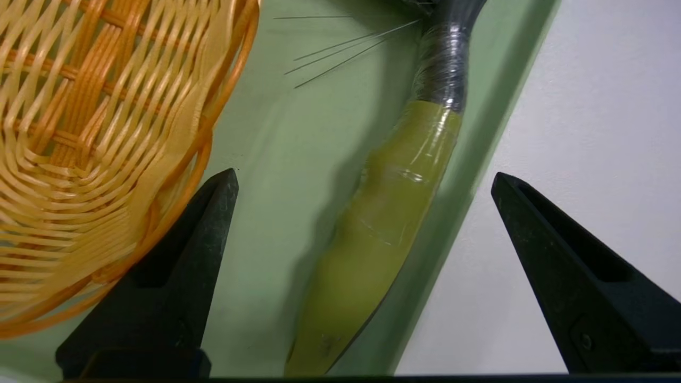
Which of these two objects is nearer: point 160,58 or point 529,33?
point 160,58

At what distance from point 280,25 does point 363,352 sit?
13.9cm

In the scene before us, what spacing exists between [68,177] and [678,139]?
0.844 ft

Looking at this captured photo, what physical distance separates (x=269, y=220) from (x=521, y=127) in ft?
0.386

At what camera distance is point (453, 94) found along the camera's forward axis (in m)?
0.115

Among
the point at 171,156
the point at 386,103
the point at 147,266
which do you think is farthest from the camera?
the point at 386,103

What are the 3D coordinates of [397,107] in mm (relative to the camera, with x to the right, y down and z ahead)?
(24, -36, 144)

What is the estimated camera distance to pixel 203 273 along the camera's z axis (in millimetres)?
88

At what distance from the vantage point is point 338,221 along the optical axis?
0.411 feet

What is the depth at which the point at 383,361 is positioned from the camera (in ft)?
0.466

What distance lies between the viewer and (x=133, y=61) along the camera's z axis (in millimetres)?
115

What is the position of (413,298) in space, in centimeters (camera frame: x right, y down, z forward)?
(3.1, 4.4, 14.3)

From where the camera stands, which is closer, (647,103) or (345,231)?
(345,231)

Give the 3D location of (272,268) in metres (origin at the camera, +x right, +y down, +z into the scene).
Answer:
(-0.027, 0.030, 0.137)

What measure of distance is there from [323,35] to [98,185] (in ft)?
0.329

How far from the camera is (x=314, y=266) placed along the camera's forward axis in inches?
5.02

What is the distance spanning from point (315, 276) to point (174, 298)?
58mm

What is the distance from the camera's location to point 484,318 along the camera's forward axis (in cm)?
15.1

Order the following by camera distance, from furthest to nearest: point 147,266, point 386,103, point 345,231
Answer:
point 386,103 > point 345,231 > point 147,266

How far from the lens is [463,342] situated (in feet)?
0.491

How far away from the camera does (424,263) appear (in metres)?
0.145

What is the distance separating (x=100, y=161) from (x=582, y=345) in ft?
0.485

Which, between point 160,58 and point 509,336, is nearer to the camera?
point 160,58
